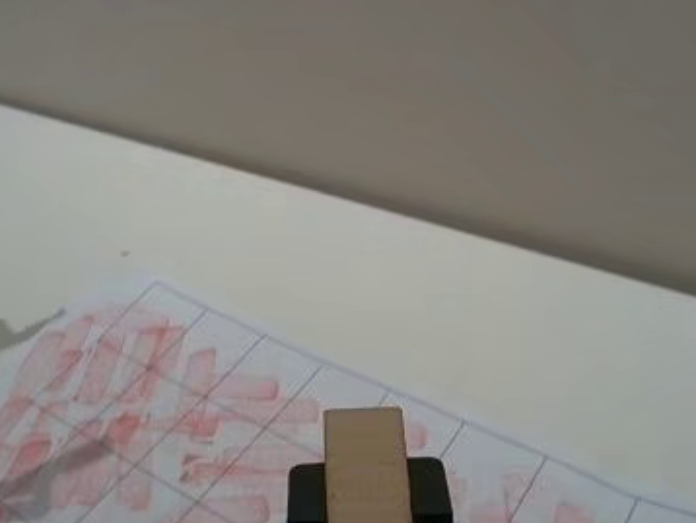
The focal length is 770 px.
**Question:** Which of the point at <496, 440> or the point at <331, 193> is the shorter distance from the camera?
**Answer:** point at <496, 440>

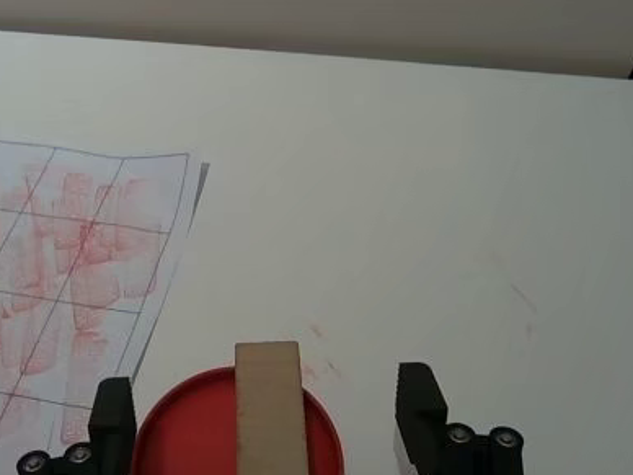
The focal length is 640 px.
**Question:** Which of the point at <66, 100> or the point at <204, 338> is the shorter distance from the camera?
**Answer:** point at <204, 338>

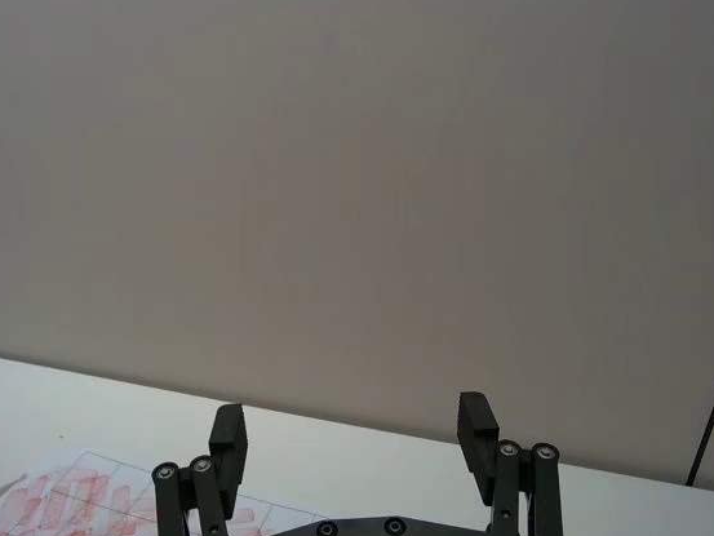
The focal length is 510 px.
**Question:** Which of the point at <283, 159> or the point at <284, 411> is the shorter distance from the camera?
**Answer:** point at <283, 159>

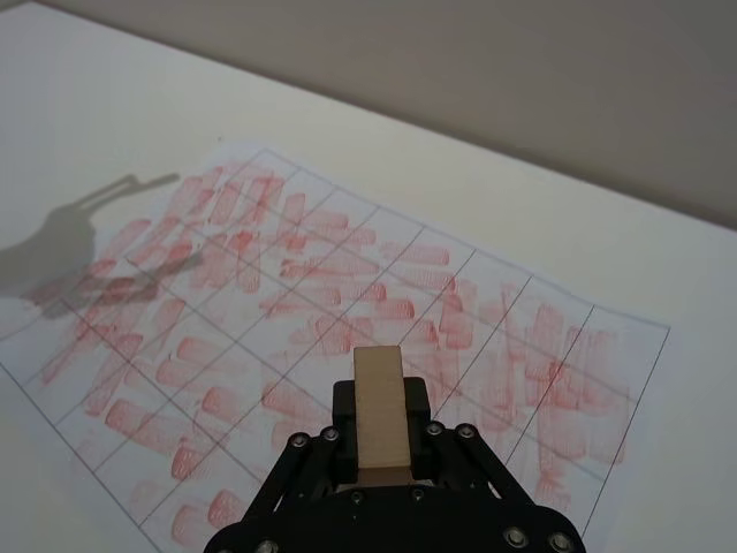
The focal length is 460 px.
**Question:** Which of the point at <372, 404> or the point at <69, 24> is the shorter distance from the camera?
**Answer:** point at <372, 404>

